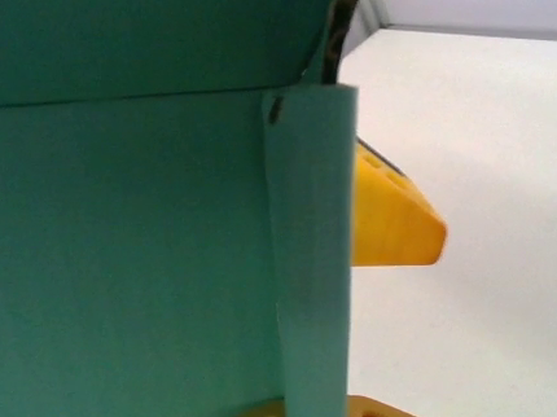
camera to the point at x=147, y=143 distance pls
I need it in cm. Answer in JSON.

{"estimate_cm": 7.7}

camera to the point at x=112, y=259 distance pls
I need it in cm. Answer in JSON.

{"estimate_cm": 8.3}

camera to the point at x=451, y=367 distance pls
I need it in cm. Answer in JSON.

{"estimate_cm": 31.7}

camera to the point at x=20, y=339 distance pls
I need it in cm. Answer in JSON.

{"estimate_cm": 8.7}

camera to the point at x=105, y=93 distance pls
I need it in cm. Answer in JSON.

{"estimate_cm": 7.6}

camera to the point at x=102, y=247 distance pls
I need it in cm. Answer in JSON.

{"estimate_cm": 8.2}

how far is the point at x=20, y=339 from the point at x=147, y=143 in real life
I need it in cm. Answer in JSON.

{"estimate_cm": 4.1}

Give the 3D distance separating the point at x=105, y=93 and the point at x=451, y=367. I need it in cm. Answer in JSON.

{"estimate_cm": 30.3}

